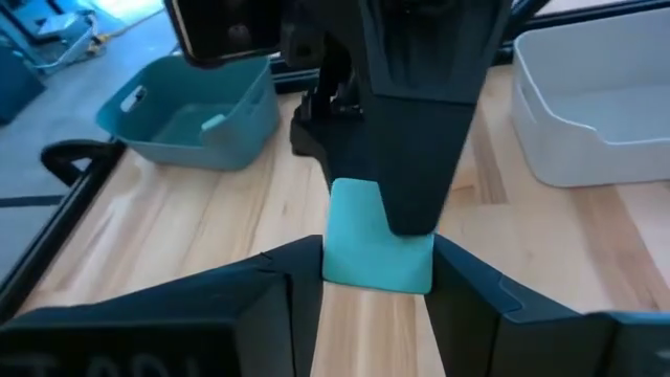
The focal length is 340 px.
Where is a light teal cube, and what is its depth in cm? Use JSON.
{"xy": [378, 246], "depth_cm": 9.1}
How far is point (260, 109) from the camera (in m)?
0.382
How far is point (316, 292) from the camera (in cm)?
8.9
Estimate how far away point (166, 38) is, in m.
2.863
